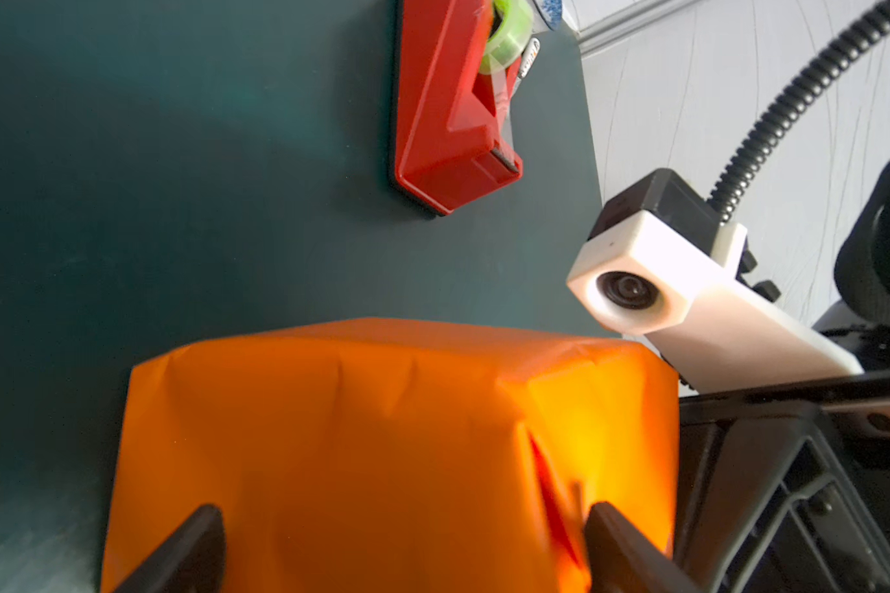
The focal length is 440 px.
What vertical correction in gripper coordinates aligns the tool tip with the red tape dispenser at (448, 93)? Up: 0.066 meters
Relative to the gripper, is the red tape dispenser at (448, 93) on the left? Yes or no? No
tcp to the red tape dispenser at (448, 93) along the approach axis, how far 0.217 meters
